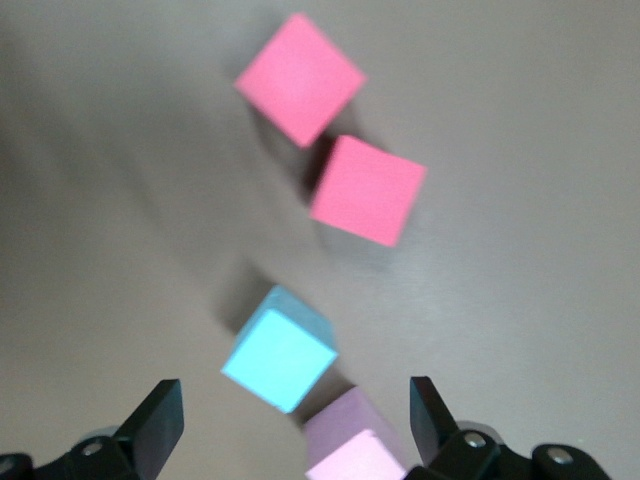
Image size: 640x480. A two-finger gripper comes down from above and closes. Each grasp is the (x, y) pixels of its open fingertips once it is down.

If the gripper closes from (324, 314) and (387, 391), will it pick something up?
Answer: No

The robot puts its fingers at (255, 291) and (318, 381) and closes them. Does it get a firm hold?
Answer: Yes

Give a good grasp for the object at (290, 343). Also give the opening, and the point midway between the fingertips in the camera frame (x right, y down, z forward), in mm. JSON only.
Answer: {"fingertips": [[224, 348], [339, 339]], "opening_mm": 90, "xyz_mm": [-32, 80, 303]}

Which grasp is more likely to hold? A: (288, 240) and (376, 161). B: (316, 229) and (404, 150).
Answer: B

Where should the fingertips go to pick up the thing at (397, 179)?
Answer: [[308, 170], [410, 210]]

